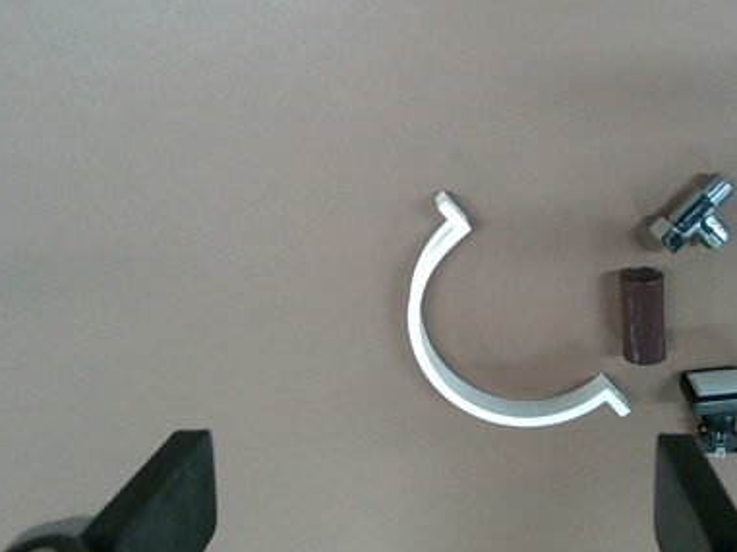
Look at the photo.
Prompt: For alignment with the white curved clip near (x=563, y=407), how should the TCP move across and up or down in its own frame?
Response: 0.067 m to the right, 0.120 m down

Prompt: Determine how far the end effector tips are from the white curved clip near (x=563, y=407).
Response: about 0.378 m

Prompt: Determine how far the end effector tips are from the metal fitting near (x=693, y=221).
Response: about 0.363 m

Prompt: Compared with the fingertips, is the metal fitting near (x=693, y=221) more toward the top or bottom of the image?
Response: top

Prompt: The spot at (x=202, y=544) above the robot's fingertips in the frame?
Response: no

